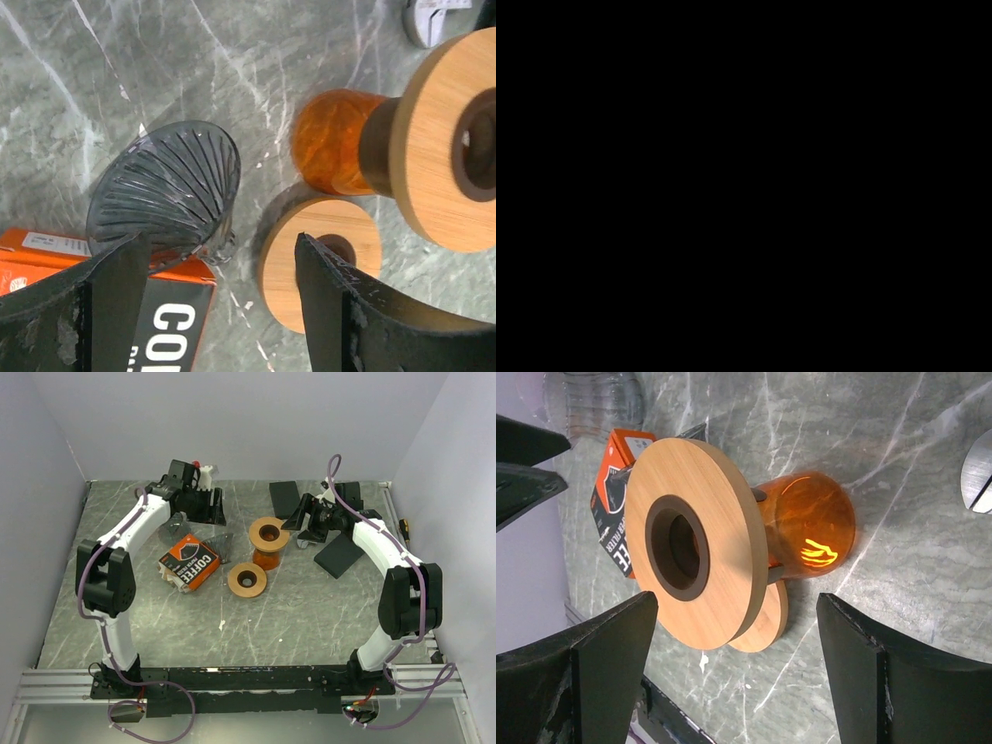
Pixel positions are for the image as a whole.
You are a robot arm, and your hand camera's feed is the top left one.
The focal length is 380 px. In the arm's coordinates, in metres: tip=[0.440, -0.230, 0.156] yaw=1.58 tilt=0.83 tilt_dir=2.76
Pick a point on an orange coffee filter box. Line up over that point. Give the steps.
Orange coffee filter box: at (166, 321)
Going straight down, the gripper lands at: (156, 193)
Error right in the picture ≈ -0.004 m
Error up in the picture ≈ -0.077 m
Picture right, in the arm's axes = (cos(yaw), sin(yaw)) = (cos(1.58), sin(1.58)) = (-0.009, 1.000)
Picture up, in the arm's axes = (-sin(yaw), cos(yaw)) = (-1.000, -0.009)
Move = error right × picture right + error up × picture up = -0.004 × (-0.009, 1.000) + (-0.077) × (-1.000, -0.009) = (0.077, -0.003) m
Goal = tip + move = (0.440, -0.230) + (0.077, -0.003) = (0.517, -0.233) m
Distance to move = √(0.077² + (-0.003)²) = 0.077 m
Lined up before the move (within 0.02 m)? 0.077 ≥ 0.02, so no
